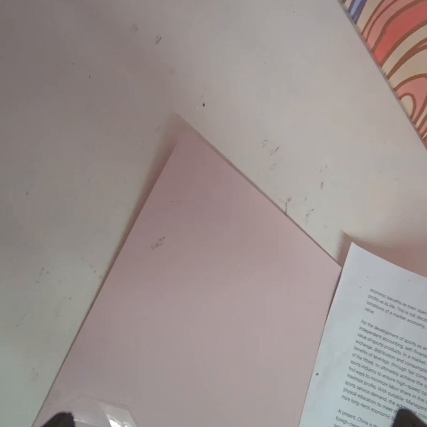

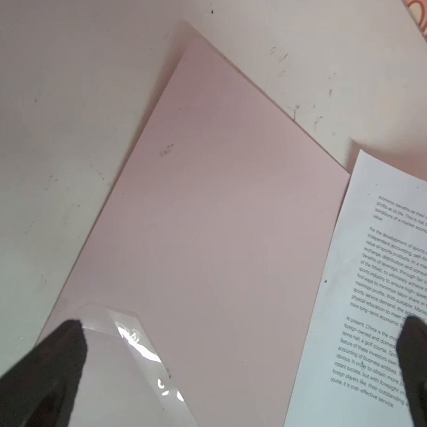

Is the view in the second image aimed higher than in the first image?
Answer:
no
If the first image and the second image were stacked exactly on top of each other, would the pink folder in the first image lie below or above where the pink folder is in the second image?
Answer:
below
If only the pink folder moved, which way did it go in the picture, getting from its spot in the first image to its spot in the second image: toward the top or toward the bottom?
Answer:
toward the top
